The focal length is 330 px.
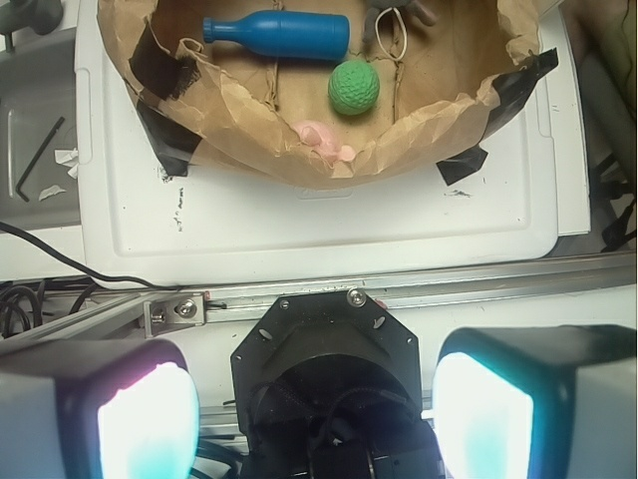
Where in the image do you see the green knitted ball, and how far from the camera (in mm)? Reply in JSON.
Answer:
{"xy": [354, 87], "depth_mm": 262}

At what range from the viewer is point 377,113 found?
0.284 m

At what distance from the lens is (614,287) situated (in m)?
0.275

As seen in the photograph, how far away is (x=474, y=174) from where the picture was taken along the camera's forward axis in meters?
0.283

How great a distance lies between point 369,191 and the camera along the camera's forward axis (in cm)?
28.4

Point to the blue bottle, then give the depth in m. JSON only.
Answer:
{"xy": [284, 34], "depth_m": 0.259}

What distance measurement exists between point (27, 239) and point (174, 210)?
5.81 inches

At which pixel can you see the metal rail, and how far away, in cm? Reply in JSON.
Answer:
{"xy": [399, 289], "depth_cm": 27.9}

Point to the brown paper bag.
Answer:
[250,131]

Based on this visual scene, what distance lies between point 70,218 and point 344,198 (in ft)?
0.819

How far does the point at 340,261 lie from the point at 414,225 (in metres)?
0.071

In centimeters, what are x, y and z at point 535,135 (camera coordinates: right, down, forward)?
(21.1, -9.9, 28.4)

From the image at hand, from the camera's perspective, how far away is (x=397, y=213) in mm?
282

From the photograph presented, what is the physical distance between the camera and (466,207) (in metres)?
0.281

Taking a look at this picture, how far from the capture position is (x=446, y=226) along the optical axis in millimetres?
281

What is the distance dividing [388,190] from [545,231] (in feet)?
0.477

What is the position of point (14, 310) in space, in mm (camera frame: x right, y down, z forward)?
(-271, 63, 286)

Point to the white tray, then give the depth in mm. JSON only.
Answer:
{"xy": [300, 221], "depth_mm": 284}

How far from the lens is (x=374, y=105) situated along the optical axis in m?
0.281
